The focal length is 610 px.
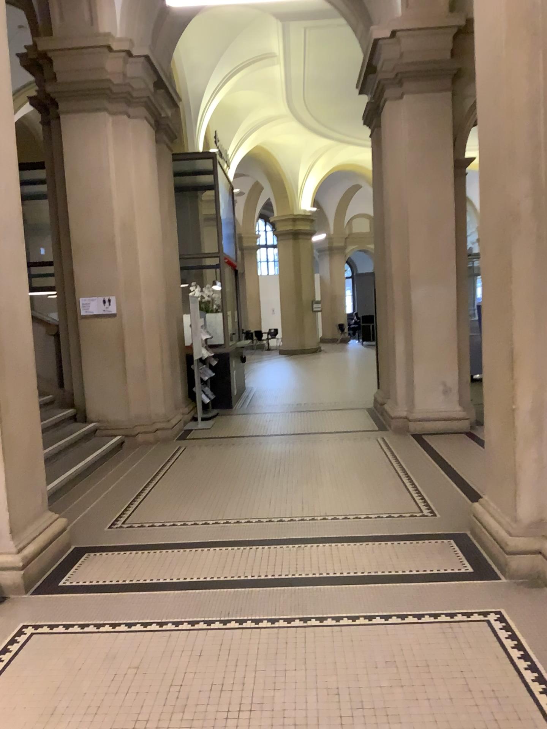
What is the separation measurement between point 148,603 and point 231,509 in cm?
142

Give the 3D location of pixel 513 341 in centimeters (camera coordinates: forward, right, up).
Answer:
(338, 133, 12)

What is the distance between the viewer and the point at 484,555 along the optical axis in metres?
3.63

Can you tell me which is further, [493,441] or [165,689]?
[493,441]

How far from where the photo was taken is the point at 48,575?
3.66 m

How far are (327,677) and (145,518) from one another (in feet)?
7.67

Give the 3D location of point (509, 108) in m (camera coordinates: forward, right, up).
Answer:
(3.24, 1.26, 1.36)

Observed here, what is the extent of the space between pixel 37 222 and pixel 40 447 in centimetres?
151

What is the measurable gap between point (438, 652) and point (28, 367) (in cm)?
286

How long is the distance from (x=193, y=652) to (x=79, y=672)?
0.50 metres

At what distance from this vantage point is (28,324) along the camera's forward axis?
3.88 m

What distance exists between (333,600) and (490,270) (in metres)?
2.03

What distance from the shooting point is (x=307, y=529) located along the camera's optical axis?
13.7 ft

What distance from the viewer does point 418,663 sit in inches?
102

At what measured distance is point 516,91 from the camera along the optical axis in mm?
3221

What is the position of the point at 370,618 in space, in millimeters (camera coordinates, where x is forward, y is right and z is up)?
(3000, 474, -1266)

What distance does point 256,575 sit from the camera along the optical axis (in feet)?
11.7

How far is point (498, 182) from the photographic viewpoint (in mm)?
3332

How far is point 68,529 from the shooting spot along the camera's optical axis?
4293 millimetres
